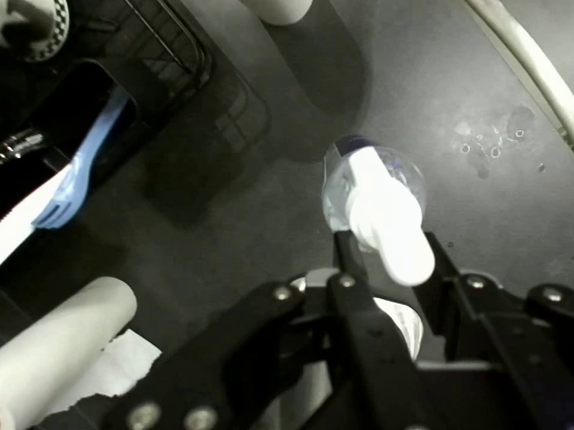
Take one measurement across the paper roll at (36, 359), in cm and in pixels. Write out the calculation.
Physical size ≈ 6.7 cm
Edges: (19, 335), (61, 393)
Size in pixels = √((61 - 19)² + (393 - 335)²) = 72 px
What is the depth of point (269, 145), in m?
0.47
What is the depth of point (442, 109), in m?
0.44
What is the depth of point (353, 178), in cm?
19.1
